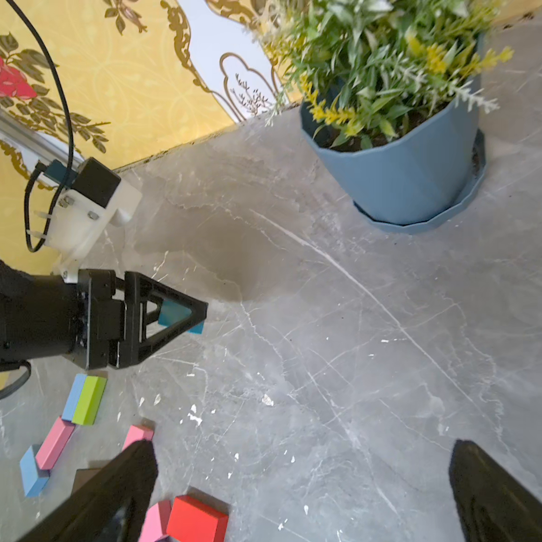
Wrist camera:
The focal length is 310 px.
- Depth estimate for the red block near <198, 525>, please. Report lengths in cm.
- Approximately 29.1 cm
- How much higher or lower than the tool line is the red block near <198, 525>, as seen by the wrist camera, in cm?
- Down 23.4 cm
- Which way should I jog the tool to line it up with the red block near <198, 525>, left or right?
- Left
